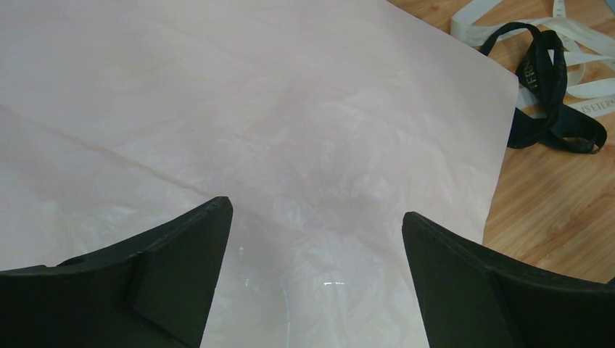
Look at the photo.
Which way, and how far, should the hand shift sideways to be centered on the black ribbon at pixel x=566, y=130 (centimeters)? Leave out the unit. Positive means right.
29.0
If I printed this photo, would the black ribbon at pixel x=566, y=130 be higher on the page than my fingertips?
yes
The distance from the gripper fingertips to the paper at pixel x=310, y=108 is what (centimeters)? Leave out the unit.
19.4
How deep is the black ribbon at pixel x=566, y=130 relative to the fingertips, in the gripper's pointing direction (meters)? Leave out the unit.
0.194
